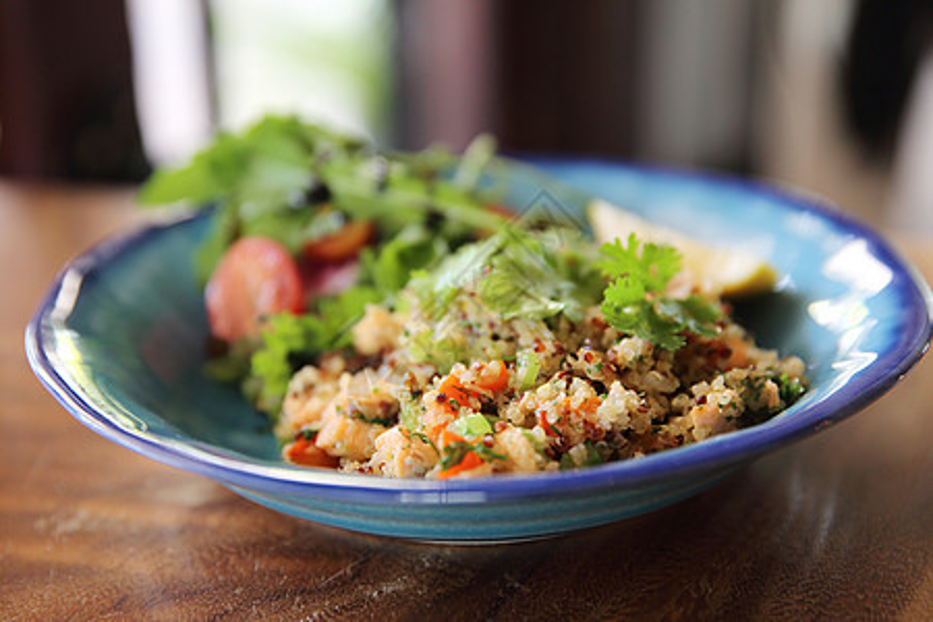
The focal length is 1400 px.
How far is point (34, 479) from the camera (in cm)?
35.4
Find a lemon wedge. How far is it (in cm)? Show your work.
Position in the image: (693, 251)
Edge pixels: (587, 210), (772, 289)
Span in pixels = √((772 − 587)² + (289 − 210)²) = 201 px
Physical span ≈ 5.7 cm
Depth = focal length × physical span ÷ span in pixels = 1400 × 5.7 ÷ 201 = 39.7 cm
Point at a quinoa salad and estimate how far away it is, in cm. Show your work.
Position in the image: (453, 318)
Edge pixels: (142, 193), (788, 405)
Span in pixels = √((788 − 142)² + (405 − 193)²) = 680 px
Physical span ≈ 17.2 cm
Depth = focal length × physical span ÷ span in pixels = 1400 × 17.2 ÷ 680 = 35.4 cm
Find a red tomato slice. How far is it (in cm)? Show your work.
Position in the image: (251, 287)
Edge pixels: (212, 332), (285, 249)
Span in pixels = √((285 − 212)² + (332 − 249)²) = 111 px
Physical span ≈ 3.3 cm
Depth = focal length × physical span ÷ span in pixels = 1400 × 3.3 ÷ 111 = 41.6 cm
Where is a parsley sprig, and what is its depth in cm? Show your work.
Position in the image: (649, 295)
Edge pixels: (602, 247), (714, 334)
Span in pixels = √((714 − 602)² + (334 − 247)²) = 142 px
Physical span ≈ 3.4 cm
Depth = focal length × physical span ÷ span in pixels = 1400 × 3.4 ÷ 142 = 33.5 cm
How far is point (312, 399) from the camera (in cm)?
35.6
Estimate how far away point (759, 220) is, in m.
0.431
